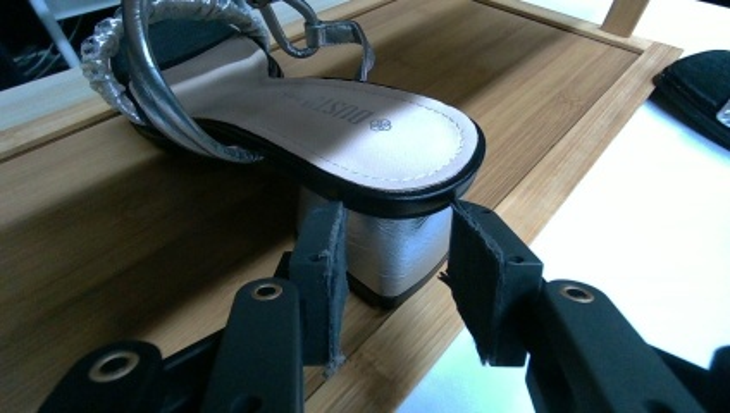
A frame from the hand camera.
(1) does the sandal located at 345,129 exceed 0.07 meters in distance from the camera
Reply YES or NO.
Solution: YES
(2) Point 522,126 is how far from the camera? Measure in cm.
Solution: Around 21.4 centimeters
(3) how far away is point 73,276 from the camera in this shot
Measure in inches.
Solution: Around 5.8 inches
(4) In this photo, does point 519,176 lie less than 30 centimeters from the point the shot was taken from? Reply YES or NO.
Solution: YES
